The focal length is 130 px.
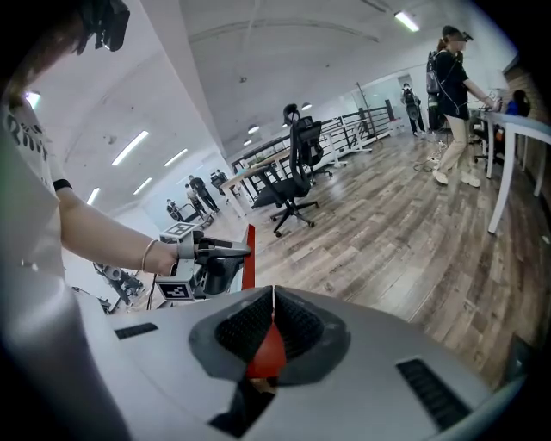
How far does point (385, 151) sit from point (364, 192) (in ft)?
6.381

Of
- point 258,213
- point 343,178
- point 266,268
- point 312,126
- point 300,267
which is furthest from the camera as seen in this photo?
point 258,213

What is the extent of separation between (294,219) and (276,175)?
1.960 feet

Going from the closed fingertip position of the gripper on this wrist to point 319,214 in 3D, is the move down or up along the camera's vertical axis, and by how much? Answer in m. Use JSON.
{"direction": "up", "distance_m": 0.151}

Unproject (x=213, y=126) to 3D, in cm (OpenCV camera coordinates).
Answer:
(-148.9, -243.5, 264.5)

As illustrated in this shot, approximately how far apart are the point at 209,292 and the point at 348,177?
2311 millimetres

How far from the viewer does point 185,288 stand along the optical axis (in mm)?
169

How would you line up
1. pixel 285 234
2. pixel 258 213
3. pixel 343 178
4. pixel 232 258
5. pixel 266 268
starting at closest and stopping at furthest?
pixel 232 258 → pixel 266 268 → pixel 285 234 → pixel 343 178 → pixel 258 213

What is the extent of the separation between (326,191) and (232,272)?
73.59 inches

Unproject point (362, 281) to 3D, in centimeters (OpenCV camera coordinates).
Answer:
(52.9, 34.5, 65.6)

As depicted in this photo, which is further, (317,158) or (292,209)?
(317,158)

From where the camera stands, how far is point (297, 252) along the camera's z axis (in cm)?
112.0

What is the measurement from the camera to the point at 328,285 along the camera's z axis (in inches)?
29.51

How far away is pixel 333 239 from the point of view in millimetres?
1037

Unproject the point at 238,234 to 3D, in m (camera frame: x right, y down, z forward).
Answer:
(-0.549, 0.178, 2.021)

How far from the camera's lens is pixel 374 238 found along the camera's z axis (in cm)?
83.8

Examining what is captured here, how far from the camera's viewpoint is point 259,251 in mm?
1391

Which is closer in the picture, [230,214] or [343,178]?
[343,178]

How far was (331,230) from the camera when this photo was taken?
1.142 metres

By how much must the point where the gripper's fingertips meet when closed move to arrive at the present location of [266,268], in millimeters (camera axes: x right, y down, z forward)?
(-57, 353, 1038)

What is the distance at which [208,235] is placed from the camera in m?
2.763

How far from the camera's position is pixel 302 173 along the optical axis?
1197mm

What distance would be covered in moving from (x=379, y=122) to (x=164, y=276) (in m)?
5.682

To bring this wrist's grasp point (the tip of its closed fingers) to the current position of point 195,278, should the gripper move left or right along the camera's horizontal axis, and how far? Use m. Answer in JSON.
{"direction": "left", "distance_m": 0.120}

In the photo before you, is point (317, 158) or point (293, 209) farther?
point (317, 158)

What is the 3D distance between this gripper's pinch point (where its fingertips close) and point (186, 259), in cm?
16.8

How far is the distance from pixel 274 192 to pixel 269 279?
2.451 feet
